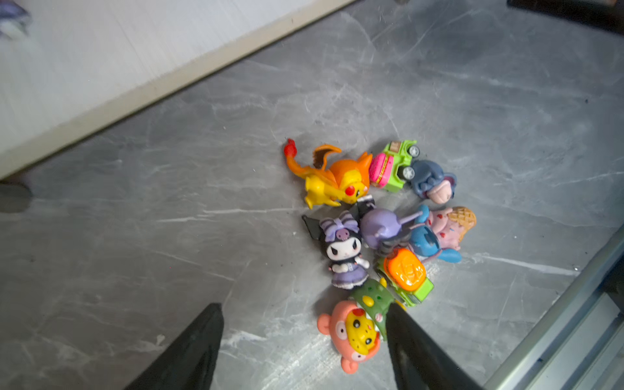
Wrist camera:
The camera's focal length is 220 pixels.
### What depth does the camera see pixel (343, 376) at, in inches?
7.4

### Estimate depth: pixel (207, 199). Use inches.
8.1

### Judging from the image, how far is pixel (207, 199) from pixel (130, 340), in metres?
0.121

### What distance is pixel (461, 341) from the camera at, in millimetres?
204

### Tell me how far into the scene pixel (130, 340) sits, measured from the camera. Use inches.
7.0

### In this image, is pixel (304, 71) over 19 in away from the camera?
No

